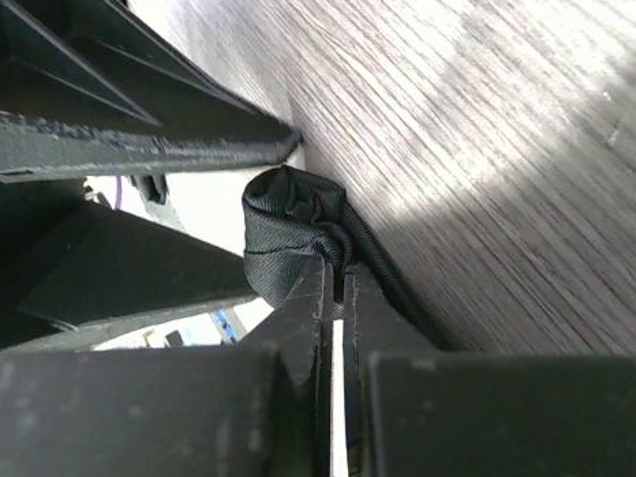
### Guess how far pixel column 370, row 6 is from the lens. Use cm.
roughly 9.9 centimeters

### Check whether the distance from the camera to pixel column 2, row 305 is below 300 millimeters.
yes

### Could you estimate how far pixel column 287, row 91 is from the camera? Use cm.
roughly 14.7 centimeters

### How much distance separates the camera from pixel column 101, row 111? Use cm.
roughly 13.6 centimeters

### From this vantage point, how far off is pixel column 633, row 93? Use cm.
roughly 6.2 centimeters

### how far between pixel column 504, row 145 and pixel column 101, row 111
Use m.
roughly 0.101 meters

